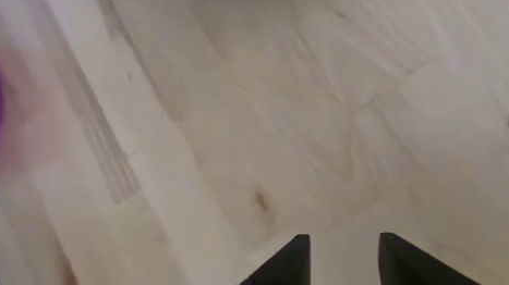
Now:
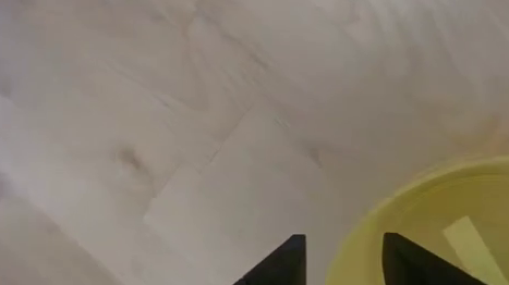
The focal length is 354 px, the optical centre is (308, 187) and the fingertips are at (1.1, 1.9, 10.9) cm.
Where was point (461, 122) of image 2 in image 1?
out of view
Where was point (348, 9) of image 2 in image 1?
out of view
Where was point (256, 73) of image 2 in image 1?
[405, 166]
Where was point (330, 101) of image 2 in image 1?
[468, 209]
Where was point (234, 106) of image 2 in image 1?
[375, 187]
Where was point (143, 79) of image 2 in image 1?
[300, 142]
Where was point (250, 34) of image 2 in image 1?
[411, 134]
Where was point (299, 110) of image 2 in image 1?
[435, 207]
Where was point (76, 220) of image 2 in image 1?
[186, 238]
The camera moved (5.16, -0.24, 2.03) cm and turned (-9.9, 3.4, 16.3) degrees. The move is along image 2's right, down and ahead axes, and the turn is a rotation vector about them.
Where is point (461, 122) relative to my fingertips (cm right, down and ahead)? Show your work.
Same point in image 1: out of view, so can't triangulate
Depth by eye ≈ 13.8 cm
Right of the camera = (x - centre x) * depth / focal length = (461 - 308) * 13.8 / 354 = 6.0 cm
Down from the camera = (y - centre y) * depth / focal length = (122 - 187) * 13.8 / 354 = -2.5 cm
From the fingertips = (right, down, depth) - fingertips = (6.0, -2.5, 13.8) - (1.1, 1.9, 10.9) = (4.9, -4.4, 2.9) cm
Between the fingers? no
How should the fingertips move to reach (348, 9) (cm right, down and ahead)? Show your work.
Same point in image 1: out of view, so can't triangulate
Depth by eye ≈ 13.7 cm
Right of the camera = (x - centre x) * depth / focal length = (348 - 308) * 13.7 / 354 = 1.5 cm
Down from the camera = (y - centre y) * depth / focal length = (9 - 187) * 13.7 / 354 = -6.9 cm
From the fingertips = (right, down, depth) - fingertips = (1.5, -6.9, 13.7) - (1.1, 1.9, 10.9) = (0.4, -8.8, 2.8) cm
Between the fingers? no
